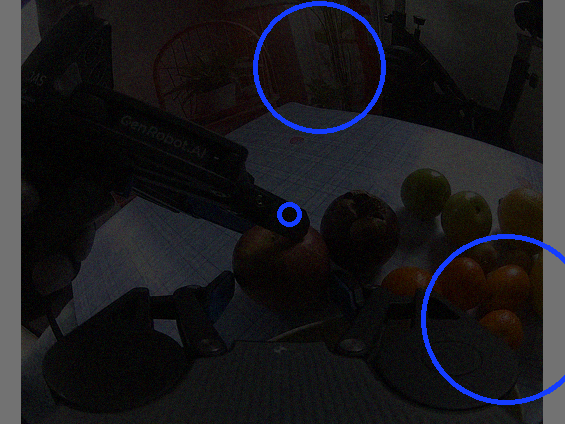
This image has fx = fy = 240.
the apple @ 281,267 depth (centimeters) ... 11.8
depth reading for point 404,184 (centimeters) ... 19.7
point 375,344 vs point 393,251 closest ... point 375,344
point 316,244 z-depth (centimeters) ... 12.7
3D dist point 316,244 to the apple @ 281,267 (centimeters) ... 2.3
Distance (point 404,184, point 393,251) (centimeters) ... 7.5
